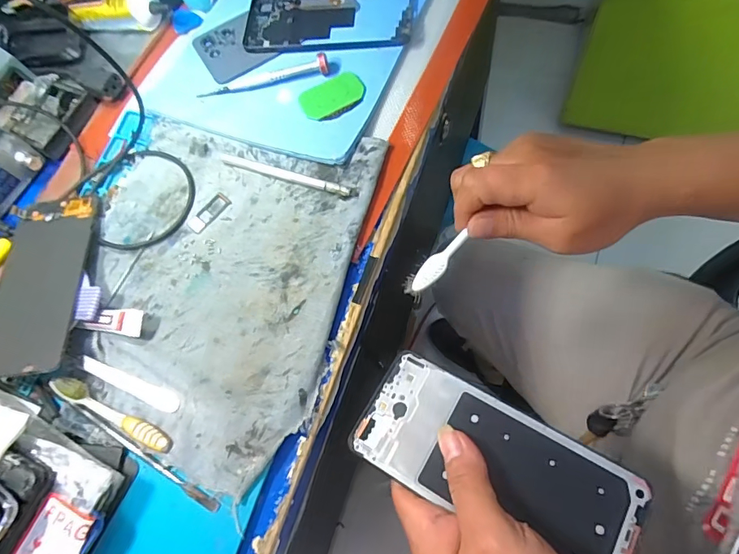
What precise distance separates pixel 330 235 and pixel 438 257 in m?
0.09

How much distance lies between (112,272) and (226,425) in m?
0.17

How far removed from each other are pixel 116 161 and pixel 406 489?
1.196 feet

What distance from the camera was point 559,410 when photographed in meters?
0.52

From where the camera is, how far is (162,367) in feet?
1.10

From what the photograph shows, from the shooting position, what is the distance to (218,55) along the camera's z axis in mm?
435

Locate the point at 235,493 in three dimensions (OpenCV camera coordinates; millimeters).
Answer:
(-88, 142, 299)

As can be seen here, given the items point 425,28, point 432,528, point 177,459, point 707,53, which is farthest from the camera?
point 707,53

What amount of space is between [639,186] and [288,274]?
9.72 inches

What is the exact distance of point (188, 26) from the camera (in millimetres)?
460

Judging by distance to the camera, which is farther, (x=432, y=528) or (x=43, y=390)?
(x=43, y=390)

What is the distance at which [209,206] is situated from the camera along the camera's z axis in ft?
1.25

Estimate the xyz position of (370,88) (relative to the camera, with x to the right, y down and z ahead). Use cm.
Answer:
(0.1, -16.3, 39.5)

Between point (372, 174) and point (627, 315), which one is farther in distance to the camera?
point (627, 315)

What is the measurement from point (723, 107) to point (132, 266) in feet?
4.25

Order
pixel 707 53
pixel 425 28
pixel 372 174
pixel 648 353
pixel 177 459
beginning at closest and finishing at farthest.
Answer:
pixel 177 459 < pixel 372 174 < pixel 425 28 < pixel 648 353 < pixel 707 53

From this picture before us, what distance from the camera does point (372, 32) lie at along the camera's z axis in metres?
0.42

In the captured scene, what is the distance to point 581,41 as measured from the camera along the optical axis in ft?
4.46

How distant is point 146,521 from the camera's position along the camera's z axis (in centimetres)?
30.2

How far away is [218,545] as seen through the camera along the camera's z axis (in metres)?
0.29

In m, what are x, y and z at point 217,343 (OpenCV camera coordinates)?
(-0.114, 0.049, 0.339)

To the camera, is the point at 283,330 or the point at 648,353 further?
the point at 648,353

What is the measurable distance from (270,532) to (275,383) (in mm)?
95
